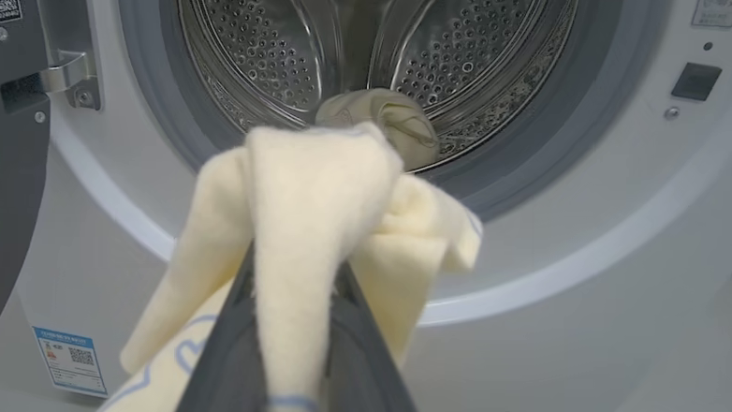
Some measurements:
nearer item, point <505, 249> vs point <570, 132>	point <570, 132>
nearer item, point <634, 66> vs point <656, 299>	point <634, 66>
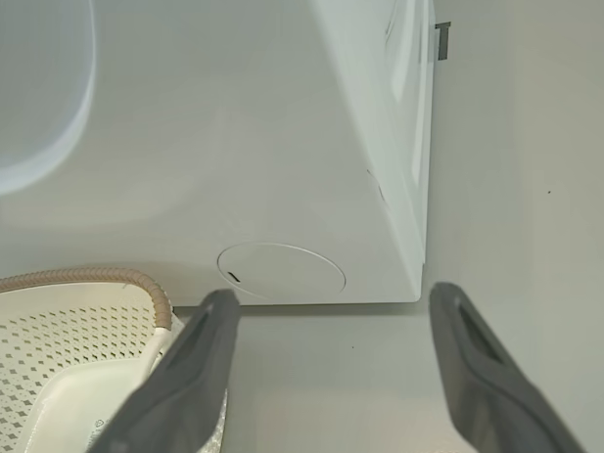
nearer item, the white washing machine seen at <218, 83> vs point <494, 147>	the white washing machine seen at <218, 83>
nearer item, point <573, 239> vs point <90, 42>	point <90, 42>
